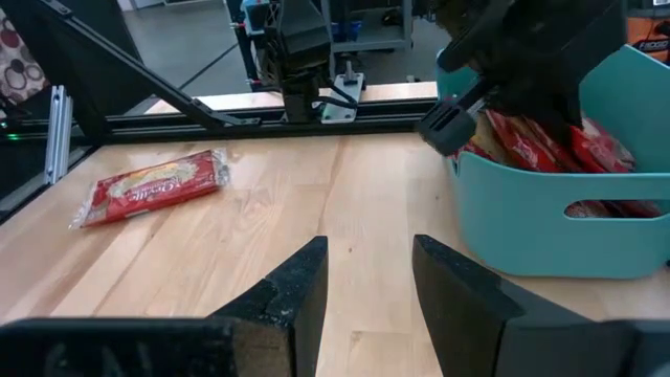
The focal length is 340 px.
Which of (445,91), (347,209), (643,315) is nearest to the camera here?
(643,315)

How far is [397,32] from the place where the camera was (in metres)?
2.65

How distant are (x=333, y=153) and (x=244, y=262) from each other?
201 millimetres

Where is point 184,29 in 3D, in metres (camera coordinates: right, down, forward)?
(-2.070, -2.179, 4.555)

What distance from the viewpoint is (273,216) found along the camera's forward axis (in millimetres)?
379

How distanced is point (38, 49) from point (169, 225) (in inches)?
13.71

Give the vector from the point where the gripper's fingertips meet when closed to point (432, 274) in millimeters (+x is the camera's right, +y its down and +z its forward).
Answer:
(14, 3, -22)

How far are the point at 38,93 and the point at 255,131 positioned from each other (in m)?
2.39

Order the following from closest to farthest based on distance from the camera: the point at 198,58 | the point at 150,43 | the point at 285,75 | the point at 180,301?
the point at 180,301 < the point at 285,75 < the point at 198,58 < the point at 150,43

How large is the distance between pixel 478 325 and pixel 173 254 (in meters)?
0.35

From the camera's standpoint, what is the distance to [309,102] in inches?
19.41

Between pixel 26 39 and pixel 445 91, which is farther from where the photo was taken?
pixel 26 39

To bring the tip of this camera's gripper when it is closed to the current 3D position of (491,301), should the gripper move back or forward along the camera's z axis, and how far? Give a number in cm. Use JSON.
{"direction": "back", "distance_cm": 4.6}

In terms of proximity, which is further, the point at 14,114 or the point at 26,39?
the point at 14,114

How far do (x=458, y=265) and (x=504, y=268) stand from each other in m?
0.23

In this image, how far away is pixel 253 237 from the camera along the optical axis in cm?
35.5

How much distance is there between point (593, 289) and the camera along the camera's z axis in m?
0.26

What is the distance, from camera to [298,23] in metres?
0.43

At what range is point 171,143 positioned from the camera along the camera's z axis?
1.800 feet

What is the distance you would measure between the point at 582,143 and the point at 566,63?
0.285 feet

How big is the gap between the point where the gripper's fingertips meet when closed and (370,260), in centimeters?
21.0

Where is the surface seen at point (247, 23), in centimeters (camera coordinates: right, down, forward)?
(-62.7, -116.7, 235.2)

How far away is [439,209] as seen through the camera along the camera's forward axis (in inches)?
13.95

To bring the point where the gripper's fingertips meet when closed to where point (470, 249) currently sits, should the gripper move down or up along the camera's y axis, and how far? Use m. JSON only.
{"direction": "down", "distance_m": 0.035}

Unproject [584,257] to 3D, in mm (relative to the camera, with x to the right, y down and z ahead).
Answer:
(180, 48, 243)

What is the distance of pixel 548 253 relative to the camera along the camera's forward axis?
246 millimetres

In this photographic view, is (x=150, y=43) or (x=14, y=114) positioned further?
(x=150, y=43)
